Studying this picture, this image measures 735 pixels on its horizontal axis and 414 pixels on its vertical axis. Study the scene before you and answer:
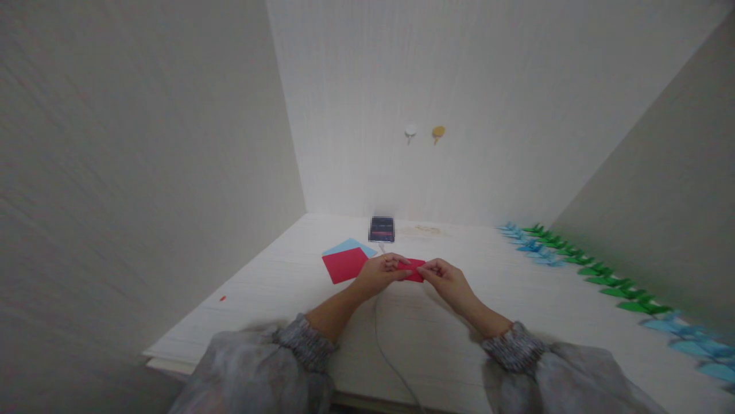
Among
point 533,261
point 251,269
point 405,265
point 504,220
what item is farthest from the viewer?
point 504,220

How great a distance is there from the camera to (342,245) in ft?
1.618

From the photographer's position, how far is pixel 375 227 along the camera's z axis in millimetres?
575

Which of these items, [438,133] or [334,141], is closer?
[438,133]

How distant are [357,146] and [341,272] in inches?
17.59

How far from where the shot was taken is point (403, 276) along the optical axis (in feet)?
1.074

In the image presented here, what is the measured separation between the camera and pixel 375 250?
18.76 inches

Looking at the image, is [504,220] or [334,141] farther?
[504,220]

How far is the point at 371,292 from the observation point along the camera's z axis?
0.290 metres

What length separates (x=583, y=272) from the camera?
427mm

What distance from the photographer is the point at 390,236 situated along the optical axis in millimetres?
536

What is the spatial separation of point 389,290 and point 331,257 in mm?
175

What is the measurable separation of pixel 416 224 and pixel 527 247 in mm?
315

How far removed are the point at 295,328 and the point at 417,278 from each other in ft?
0.700

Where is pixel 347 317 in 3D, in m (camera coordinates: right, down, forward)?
(-0.032, 0.224, 0.270)

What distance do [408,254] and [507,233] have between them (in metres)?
0.363

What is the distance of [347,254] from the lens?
459 millimetres

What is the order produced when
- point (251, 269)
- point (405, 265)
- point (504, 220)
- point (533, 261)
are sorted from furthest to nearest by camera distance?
point (504, 220), point (533, 261), point (251, 269), point (405, 265)

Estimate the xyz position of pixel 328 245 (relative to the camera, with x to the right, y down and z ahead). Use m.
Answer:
(-0.110, 0.146, 0.495)

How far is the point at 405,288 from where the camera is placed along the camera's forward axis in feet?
1.167

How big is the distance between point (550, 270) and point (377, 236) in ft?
1.422

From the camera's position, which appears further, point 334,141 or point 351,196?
point 351,196

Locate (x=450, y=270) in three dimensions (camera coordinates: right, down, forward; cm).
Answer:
(13.7, 14.5, 30.2)
